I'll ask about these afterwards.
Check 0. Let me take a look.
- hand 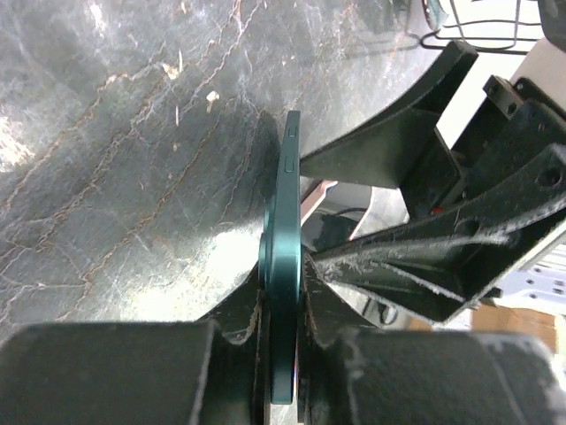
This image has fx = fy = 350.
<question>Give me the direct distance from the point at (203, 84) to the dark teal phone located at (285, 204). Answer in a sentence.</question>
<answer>From the point at (203, 84) to the dark teal phone located at (285, 204) it is 85 mm.</answer>
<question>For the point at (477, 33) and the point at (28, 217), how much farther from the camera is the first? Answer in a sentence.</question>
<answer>Relative to the camera, the point at (477, 33) is deeper than the point at (28, 217) by 275 mm.</answer>
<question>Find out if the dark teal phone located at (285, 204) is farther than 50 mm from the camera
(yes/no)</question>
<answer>Yes.</answer>
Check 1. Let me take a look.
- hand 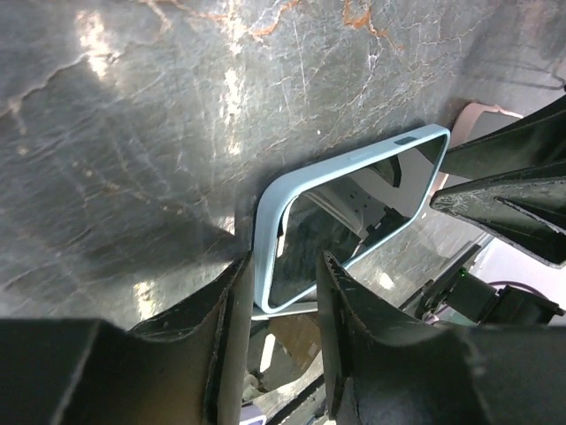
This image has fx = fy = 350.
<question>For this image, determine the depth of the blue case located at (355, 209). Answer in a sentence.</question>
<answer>From the look of it, the blue case located at (355, 209) is 183 mm from the camera.</answer>
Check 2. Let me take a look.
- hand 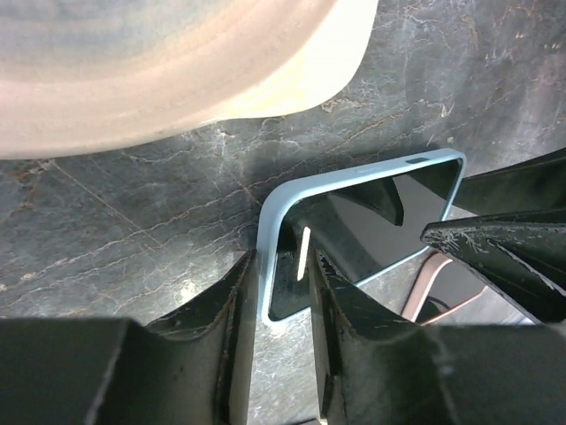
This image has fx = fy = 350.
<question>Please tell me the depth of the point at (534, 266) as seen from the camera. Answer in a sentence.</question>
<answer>The distance between the camera and the point at (534, 266) comes out to 173 mm.</answer>
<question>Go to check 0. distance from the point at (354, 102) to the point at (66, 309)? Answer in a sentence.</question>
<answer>The point at (66, 309) lies at a distance from the point at (354, 102) of about 264 mm.</answer>
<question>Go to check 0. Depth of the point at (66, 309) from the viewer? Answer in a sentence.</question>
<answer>From where the picture was taken, the point at (66, 309) is about 123 mm away.</answer>
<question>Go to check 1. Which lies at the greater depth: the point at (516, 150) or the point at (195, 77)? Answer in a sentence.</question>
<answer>Comparing the point at (195, 77) and the point at (516, 150), the more distant object is the point at (516, 150).</answer>
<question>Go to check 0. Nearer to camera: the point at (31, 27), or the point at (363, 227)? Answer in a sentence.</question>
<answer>From the camera's viewpoint, the closer of the point at (31, 27) and the point at (363, 227) is the point at (31, 27).</answer>
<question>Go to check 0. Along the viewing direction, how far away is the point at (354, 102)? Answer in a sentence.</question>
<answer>The estimated depth of the point at (354, 102) from the camera is 305 mm.</answer>
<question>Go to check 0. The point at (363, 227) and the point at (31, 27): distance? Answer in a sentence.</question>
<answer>A string stretched from the point at (363, 227) to the point at (31, 27) would measure 341 mm.</answer>
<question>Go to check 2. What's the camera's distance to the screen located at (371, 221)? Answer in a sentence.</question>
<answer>Measured from the camera, the screen located at (371, 221) is 185 mm away.</answer>
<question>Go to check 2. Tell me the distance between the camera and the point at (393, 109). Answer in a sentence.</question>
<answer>The distance between the lens and the point at (393, 109) is 177 mm.</answer>
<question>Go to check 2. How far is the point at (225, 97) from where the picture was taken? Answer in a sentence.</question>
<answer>The distance between the lens and the point at (225, 97) is 95 mm.</answer>
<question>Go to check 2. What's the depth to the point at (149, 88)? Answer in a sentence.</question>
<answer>From the look of it, the point at (149, 88) is 93 mm from the camera.</answer>
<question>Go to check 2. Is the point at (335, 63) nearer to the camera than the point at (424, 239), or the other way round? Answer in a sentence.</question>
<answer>Comparing the point at (424, 239) with the point at (335, 63), the nearer to the camera is the point at (335, 63).</answer>
